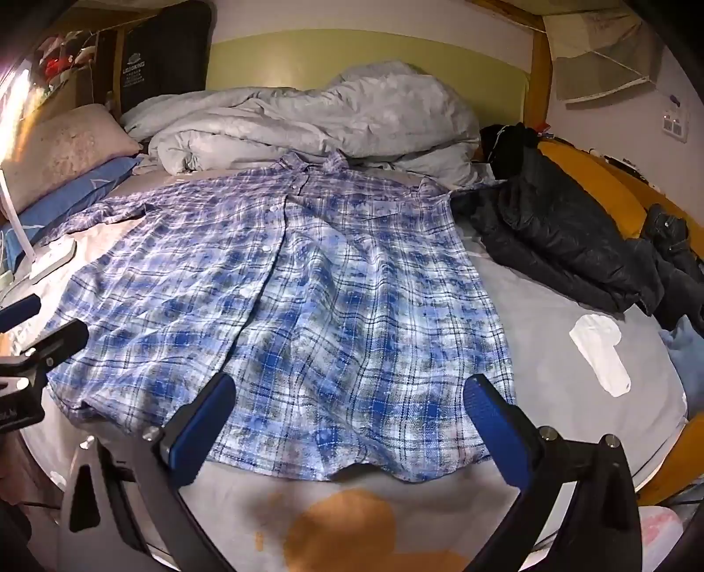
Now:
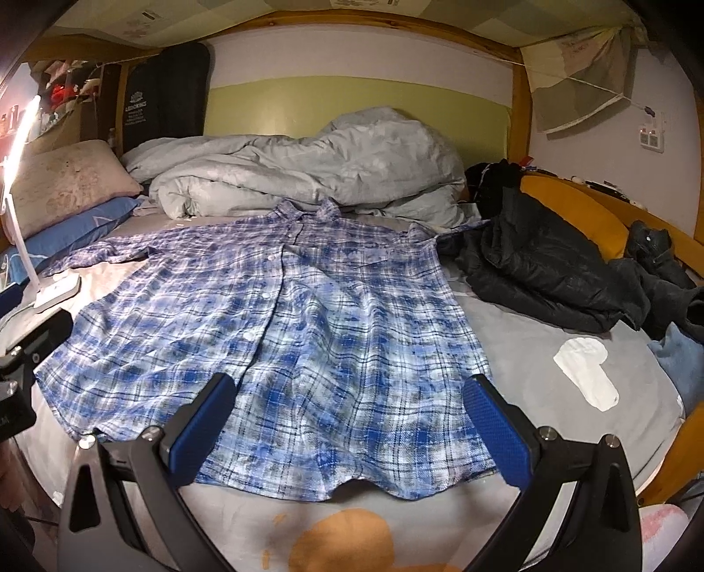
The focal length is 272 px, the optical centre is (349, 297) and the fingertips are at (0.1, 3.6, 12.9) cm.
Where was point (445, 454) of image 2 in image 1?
[456, 432]
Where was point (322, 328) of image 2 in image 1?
[326, 284]
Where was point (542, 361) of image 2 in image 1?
[558, 334]
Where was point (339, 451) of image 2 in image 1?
[340, 428]
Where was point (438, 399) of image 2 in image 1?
[450, 368]
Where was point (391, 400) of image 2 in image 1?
[400, 367]
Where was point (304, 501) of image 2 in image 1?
[301, 479]
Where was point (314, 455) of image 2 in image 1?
[313, 432]
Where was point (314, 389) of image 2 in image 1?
[315, 353]
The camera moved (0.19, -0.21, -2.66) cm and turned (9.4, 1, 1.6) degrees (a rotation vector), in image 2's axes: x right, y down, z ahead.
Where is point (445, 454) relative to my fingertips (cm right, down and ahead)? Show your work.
Match in image 1: (456, 432)
Lens distortion: too large to triangulate
Depth: about 17.7 cm
Right of the camera: about 7.5 cm
Down from the camera: about 12.3 cm
Offset = (right, down, depth) - fingertips = (7.5, 12.3, 17.7) - (0.1, 3.6, 12.9) = (7.4, 8.7, 4.8) cm
Would the fingertips close on that exact spot? no
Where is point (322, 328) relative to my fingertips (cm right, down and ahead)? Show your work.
Match in image 1: (326, 284)
Lens distortion: small
With the camera's turn undone = (326, 284) rotated by (-9.4, -1, -1.6) degrees = (321, 330)
Shift in y = 330 - 328 = 2 px, too small to triangulate
Depth: about 28.9 cm
Right of the camera = (x - centre x) * depth / focal length = (322 - 349) * 28.9 / 272 = -2.9 cm
Down from the camera = (y - centre y) * depth / focal length = (328 - 297) * 28.9 / 272 = 3.3 cm
Offset = (right, down, depth) - fingertips = (-2.9, 3.3, 28.9) - (0.1, 3.6, 12.9) = (-3.0, -0.3, 16.0) cm
Would the fingertips close on that exact spot? no
